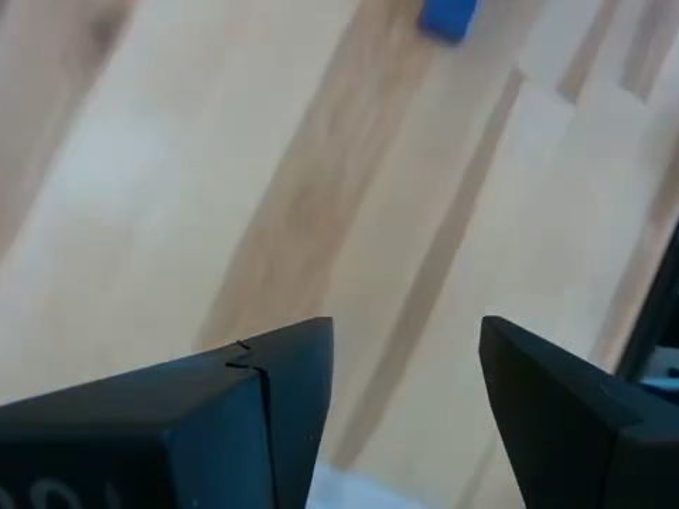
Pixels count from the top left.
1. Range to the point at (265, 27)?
Measured from the camera, the point at (265, 27) is 0.226 m away.
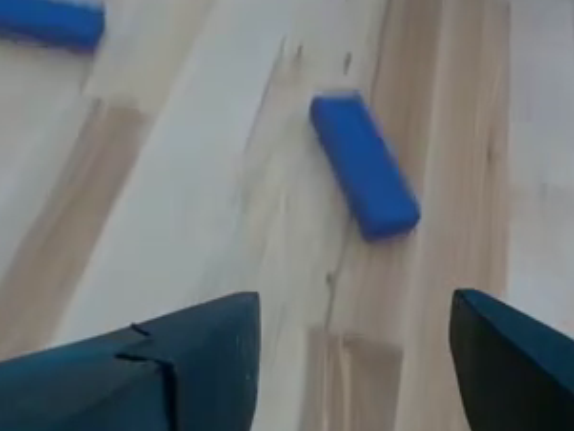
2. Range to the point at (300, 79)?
Measured from the camera, the point at (300, 79) is 0.322 m away.
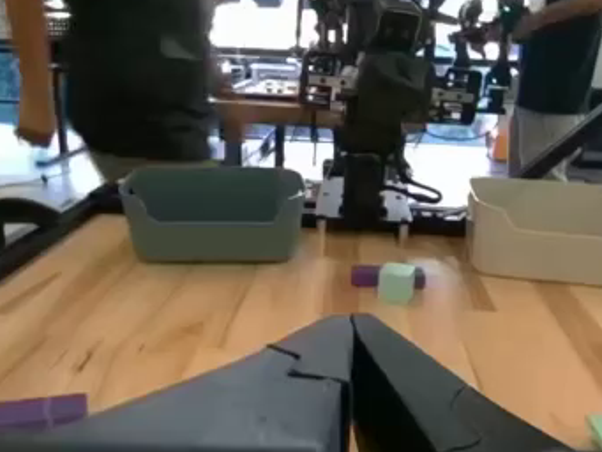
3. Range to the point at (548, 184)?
Measured from the camera, the point at (548, 184) is 0.702 m away.
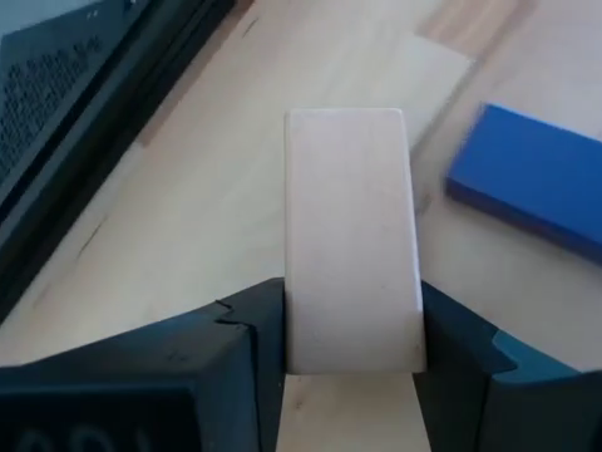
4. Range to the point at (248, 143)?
Measured from the camera, the point at (248, 143) is 0.145 m away.
